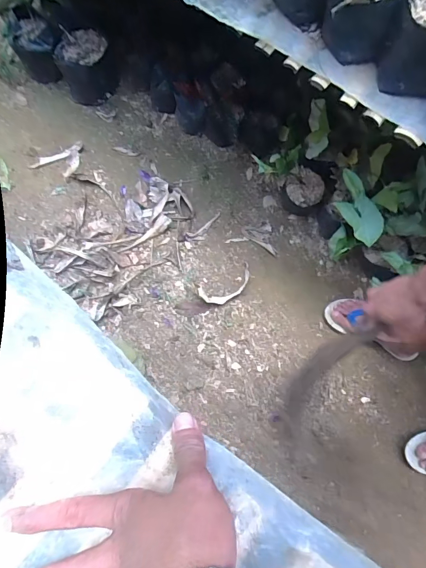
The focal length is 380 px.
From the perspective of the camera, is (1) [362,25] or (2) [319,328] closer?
(1) [362,25]

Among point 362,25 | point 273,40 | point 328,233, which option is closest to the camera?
point 362,25

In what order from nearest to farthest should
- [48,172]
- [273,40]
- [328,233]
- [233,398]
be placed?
1. [273,40]
2. [233,398]
3. [328,233]
4. [48,172]

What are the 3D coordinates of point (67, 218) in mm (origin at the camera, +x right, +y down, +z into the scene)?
(-443, -201, 1145)

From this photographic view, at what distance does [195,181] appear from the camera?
118.4cm

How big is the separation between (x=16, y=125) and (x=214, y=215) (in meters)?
0.74

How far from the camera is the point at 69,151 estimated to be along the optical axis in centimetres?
120.5

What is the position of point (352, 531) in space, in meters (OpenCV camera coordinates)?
(0.317, 0.564, 0.849)

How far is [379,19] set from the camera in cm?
54.9

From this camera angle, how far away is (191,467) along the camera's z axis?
233mm

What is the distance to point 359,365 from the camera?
1012 mm

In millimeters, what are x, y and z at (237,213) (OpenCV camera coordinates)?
(74, -216, 1153)

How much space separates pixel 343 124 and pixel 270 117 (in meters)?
0.21

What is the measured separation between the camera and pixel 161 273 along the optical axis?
1.08 metres

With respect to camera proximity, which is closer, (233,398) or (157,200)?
(233,398)

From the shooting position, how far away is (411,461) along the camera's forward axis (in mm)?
923

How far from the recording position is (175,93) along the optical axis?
112.9cm

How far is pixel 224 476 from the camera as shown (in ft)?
0.89

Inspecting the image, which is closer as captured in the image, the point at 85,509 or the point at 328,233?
the point at 85,509

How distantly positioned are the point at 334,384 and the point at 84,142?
1.06 m

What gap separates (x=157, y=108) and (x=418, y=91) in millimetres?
855

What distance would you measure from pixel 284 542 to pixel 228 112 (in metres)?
1.11

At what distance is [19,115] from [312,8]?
1.05m
